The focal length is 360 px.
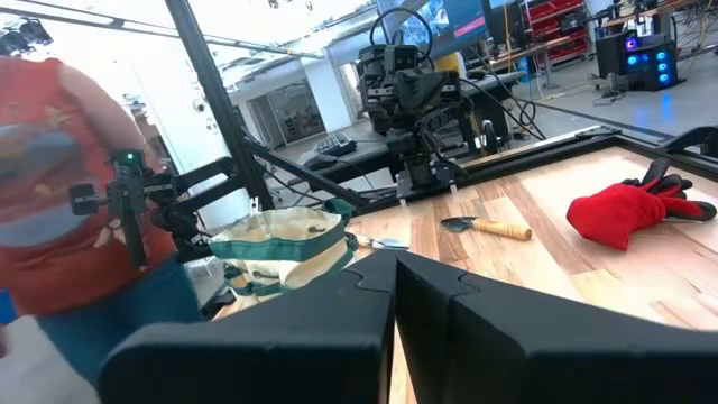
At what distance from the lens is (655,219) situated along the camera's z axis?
40.0 centimetres

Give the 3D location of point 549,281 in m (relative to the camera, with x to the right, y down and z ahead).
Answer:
(0.205, 0.082, 0.394)

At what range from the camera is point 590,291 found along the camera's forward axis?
0.358 meters

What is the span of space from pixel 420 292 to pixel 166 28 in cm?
418.7

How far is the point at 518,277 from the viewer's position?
41.5 cm

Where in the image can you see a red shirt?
[56, 168]

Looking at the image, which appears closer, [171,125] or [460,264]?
[460,264]

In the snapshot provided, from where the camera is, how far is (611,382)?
0.136 ft

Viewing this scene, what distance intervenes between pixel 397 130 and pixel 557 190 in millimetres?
311

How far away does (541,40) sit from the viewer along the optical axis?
4955mm

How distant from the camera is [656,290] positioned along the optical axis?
0.330 meters

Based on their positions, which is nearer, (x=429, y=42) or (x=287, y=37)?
(x=429, y=42)

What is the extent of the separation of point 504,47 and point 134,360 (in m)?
5.502

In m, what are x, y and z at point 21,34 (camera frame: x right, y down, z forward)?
(-2.892, -1.461, 3.112)

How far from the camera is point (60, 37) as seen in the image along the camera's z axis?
318.7cm

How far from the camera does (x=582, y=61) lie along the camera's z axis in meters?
5.188

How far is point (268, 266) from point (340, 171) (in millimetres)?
745

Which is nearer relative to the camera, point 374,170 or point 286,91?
point 374,170
